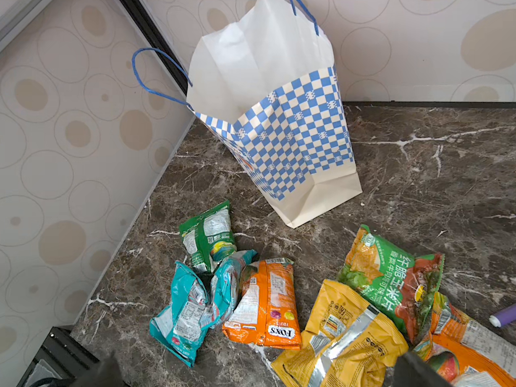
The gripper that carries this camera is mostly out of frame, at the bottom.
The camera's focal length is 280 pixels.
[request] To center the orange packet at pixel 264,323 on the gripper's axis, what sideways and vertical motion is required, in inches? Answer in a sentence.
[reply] The alignment correction needed for the orange packet at pixel 264,323 in the gripper frame is 0.3 inches to the right and 10.6 inches down.
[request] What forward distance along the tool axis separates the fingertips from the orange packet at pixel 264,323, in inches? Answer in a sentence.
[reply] The remaining forward travel before the fingers are even with the orange packet at pixel 264,323 is 10.7 inches.
